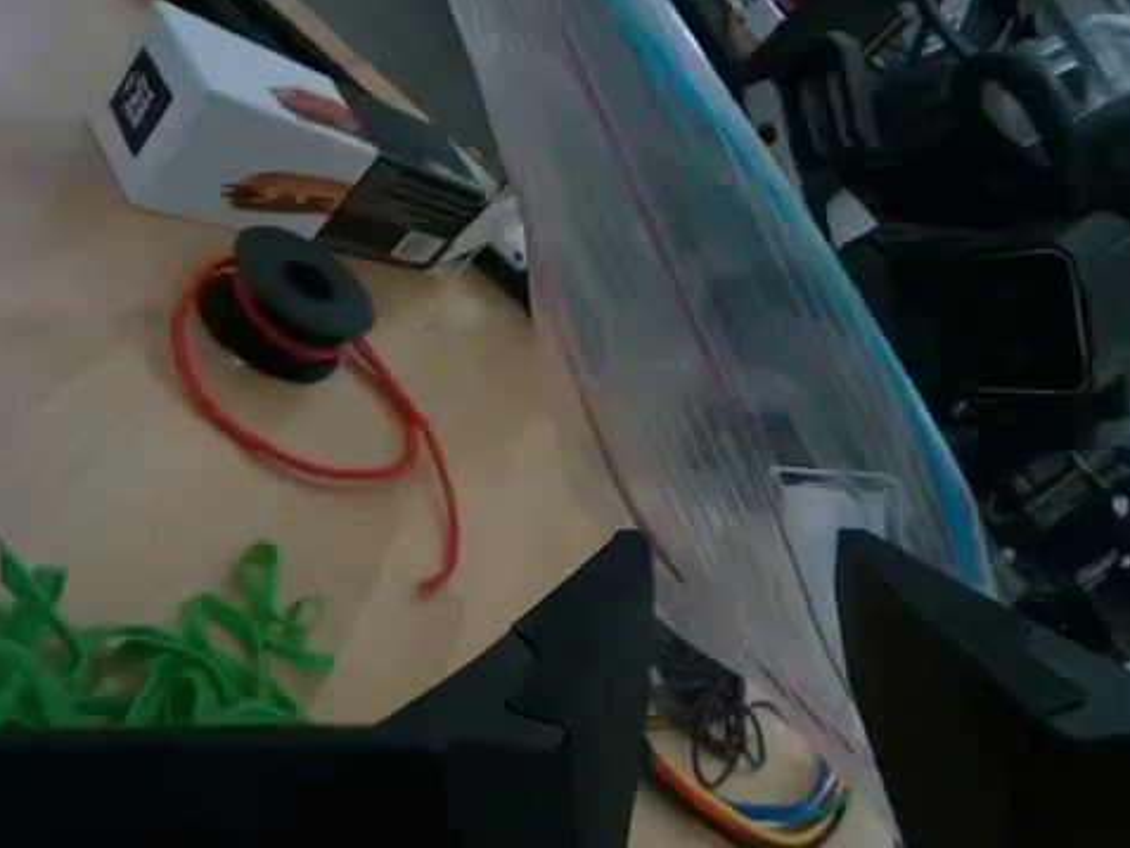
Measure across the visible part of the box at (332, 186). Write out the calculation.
Real size ≈ 20.3 cm
Edges: (117, 88), (470, 250)
Size in the image = √((470 - 117)² + (250 - 88)²) = 388 px
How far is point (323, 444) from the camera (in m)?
0.34
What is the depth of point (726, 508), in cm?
13.3
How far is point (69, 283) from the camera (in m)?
0.29
